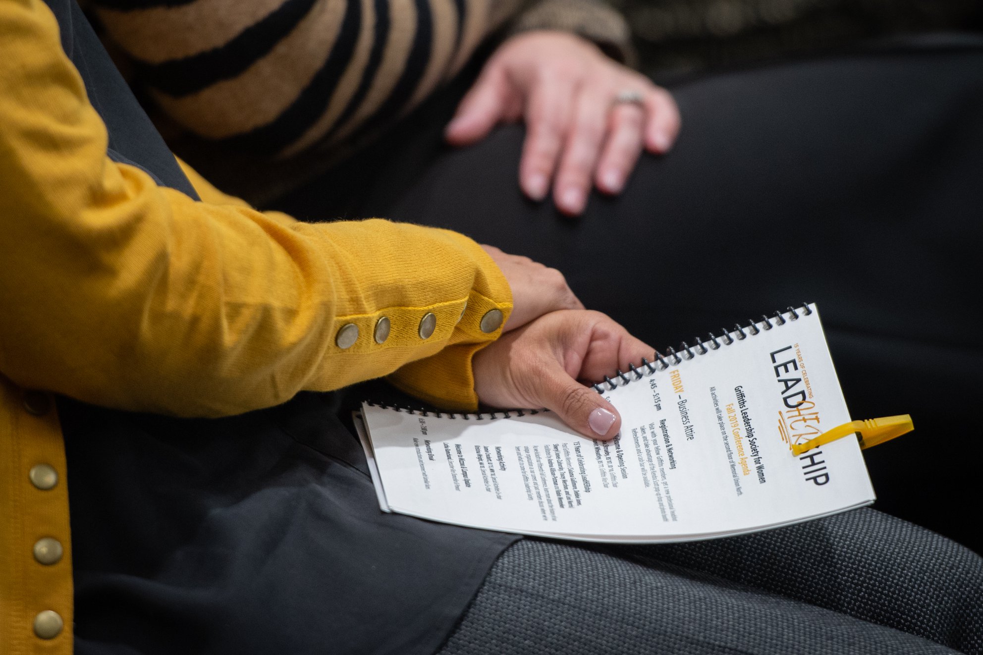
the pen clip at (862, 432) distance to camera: 489 mm
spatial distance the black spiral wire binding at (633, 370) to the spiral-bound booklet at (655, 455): 42 mm
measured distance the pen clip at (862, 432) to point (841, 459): 16 mm
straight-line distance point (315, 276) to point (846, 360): 350 mm
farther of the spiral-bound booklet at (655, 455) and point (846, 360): Point (846, 360)
